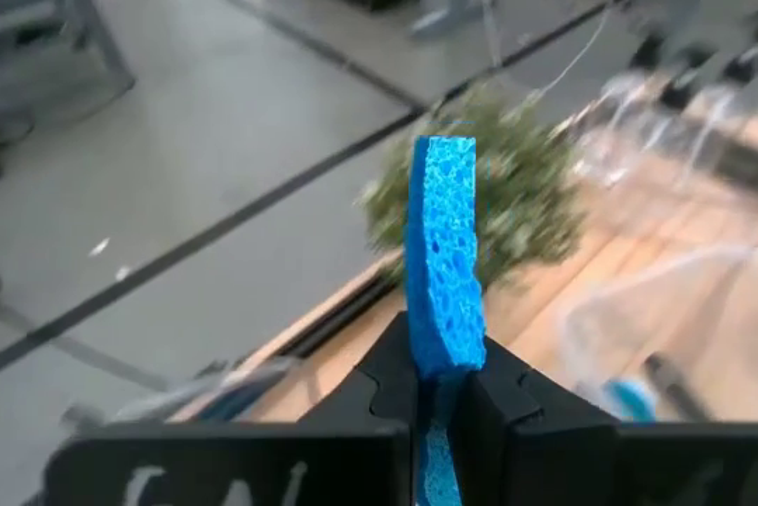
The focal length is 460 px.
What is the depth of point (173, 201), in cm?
181.6
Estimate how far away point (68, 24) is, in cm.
220.1
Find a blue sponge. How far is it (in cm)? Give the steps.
Pixel: (447, 322)
Opposite edges: (405, 259), (474, 255)
Apparent span = √((474 - 405)² + (259 - 255)²) = 69 px
Physical span ≈ 1.3 cm
Depth = focal length × physical span / apparent span = 460 × 1.3 / 69 = 8.7 cm
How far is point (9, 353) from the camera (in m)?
1.393
